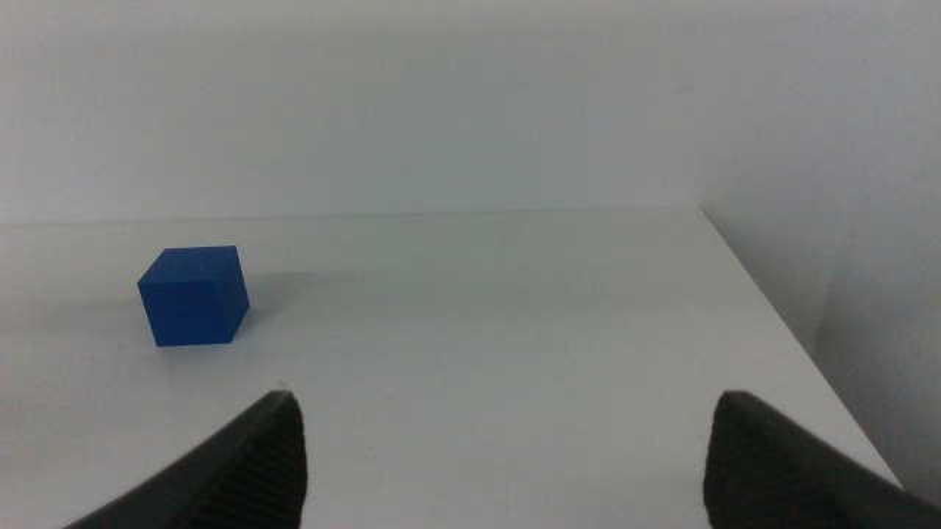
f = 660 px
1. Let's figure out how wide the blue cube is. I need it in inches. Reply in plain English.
The breadth of the blue cube is about 2.7 inches.
